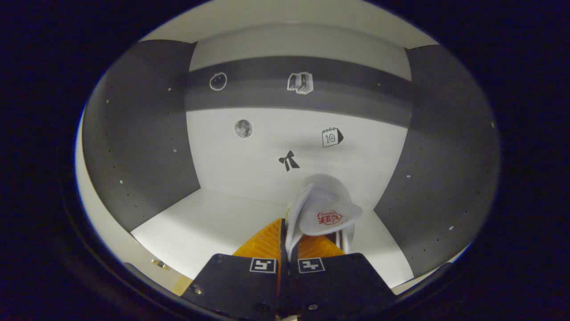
### From the camera, how far is the white shelf located at column 209, row 223?
~231 millimetres

### From the camera, how far is point column 394, row 209?
~221 millimetres

### From the camera, how far is point column 242, row 148?
~285 millimetres

### From the camera, how far is point column 268, row 69?
~203 millimetres

